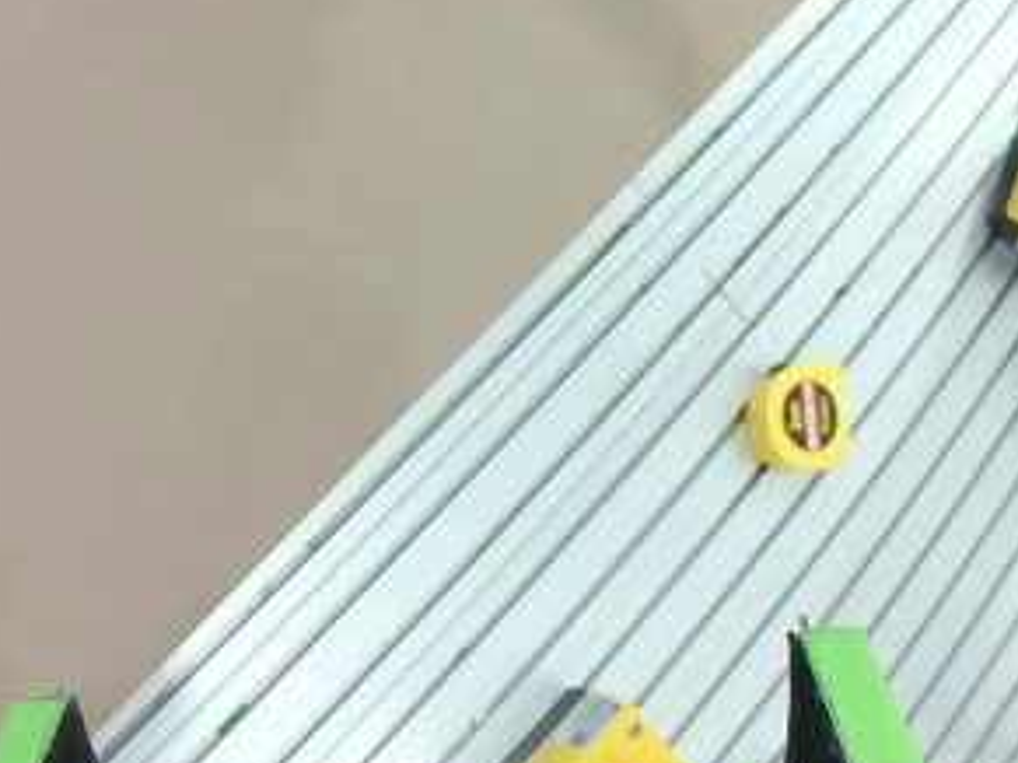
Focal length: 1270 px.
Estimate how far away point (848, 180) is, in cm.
73.2
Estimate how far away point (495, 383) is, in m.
0.632
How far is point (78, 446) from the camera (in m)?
0.418
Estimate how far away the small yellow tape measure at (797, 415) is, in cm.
68.9
